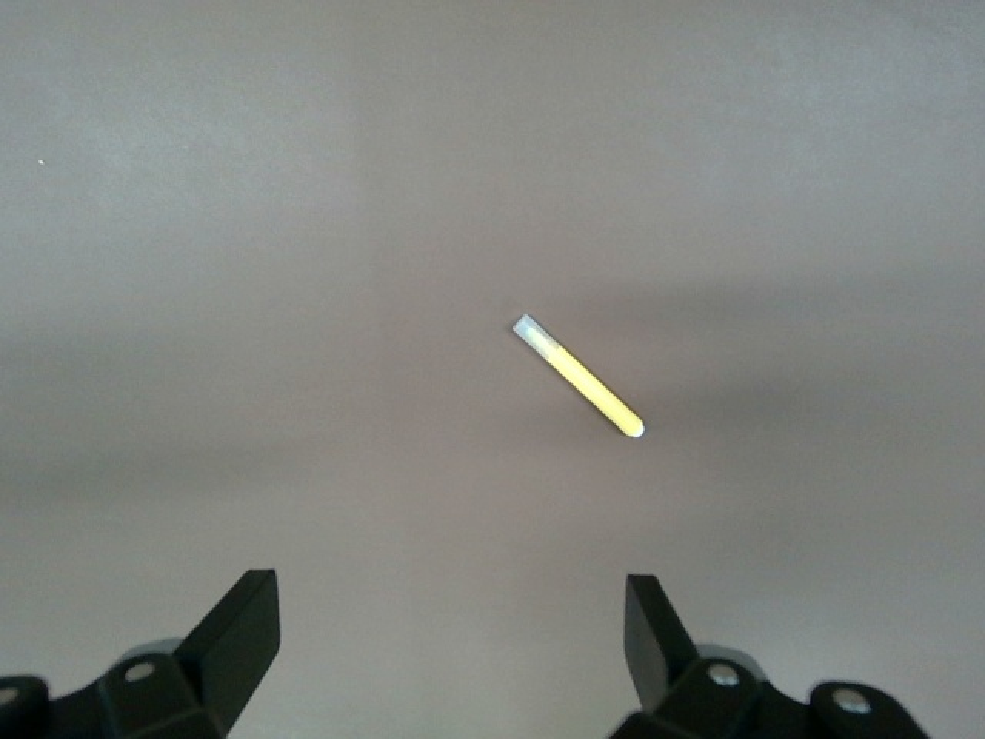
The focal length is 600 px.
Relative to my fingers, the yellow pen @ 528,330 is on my right.
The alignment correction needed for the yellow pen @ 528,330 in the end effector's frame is 3.8 cm to the right and 5.8 cm up.
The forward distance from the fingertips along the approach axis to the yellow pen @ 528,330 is 28.7 cm.
